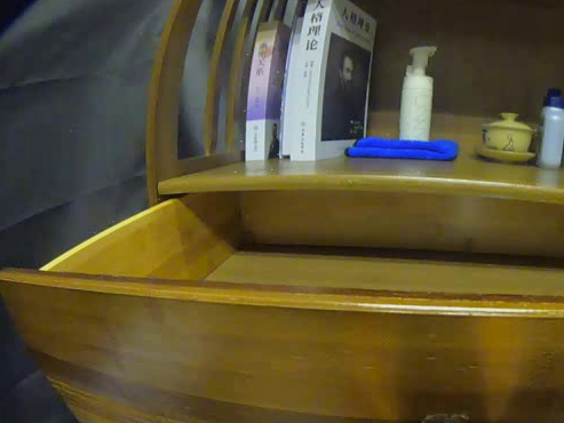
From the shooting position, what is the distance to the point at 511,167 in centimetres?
39.9

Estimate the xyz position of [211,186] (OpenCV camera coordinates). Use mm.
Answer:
(-67, -28, 343)

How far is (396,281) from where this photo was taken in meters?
0.334

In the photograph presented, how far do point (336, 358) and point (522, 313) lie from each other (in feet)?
0.224

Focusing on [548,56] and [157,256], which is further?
[548,56]

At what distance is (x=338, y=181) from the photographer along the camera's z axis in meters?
0.296

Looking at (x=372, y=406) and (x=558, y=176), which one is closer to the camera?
(x=372, y=406)

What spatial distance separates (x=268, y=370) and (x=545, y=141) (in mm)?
487

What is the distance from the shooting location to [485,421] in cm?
10.6

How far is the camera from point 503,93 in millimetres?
528

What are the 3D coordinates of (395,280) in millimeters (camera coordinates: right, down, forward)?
(107, 75, 337)

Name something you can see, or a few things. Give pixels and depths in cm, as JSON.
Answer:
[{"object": "tabletop", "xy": [436, 178], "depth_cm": 27.0}]

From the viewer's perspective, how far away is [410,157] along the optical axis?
1.479 ft

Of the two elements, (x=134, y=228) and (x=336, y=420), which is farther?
(x=134, y=228)

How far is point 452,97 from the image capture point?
56.4 cm

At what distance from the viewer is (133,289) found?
159 mm

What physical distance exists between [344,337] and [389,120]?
1.824 feet

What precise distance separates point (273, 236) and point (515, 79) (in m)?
0.482
